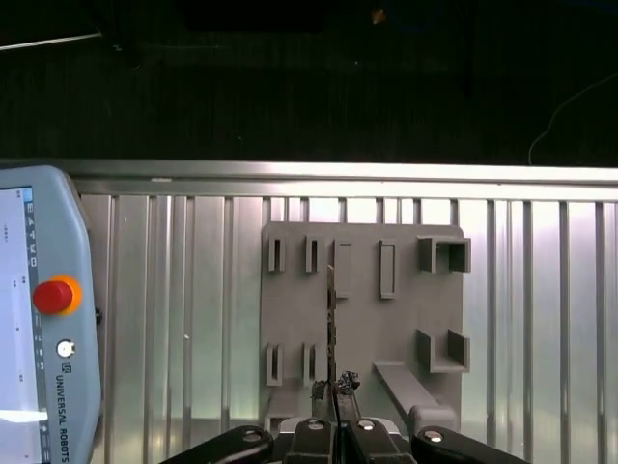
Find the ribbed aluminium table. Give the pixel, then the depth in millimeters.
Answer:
(549, 319), 403 millimeters

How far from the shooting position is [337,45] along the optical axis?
1221mm

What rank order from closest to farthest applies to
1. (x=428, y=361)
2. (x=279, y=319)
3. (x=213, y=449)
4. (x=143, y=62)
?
(x=213, y=449) < (x=428, y=361) < (x=279, y=319) < (x=143, y=62)

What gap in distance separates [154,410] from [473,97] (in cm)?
125.1

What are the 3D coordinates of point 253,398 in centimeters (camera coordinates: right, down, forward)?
(-5.6, 16.7, 39.4)

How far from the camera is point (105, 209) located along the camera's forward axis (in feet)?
1.297

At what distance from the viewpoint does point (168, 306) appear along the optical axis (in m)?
0.395

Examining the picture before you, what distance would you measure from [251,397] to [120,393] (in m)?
0.136

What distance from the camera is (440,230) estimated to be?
398 millimetres

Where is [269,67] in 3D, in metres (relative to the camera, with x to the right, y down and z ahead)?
(-0.120, -0.540, 1.211)

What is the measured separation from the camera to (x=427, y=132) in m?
1.213

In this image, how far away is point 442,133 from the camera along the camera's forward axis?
1.215 m

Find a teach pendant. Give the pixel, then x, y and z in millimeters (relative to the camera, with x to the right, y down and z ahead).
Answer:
[43, 319], at (-245, 76, 352)

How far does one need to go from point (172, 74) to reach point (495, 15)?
106.3 cm

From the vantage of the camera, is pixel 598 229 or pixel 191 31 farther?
pixel 191 31

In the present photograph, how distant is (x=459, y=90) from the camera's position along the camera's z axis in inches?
48.12

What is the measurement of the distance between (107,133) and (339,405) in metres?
1.308

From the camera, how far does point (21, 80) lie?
1.194 m

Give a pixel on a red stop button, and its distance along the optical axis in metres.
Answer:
(54, 295), 0.332 metres

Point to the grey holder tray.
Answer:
(363,386)
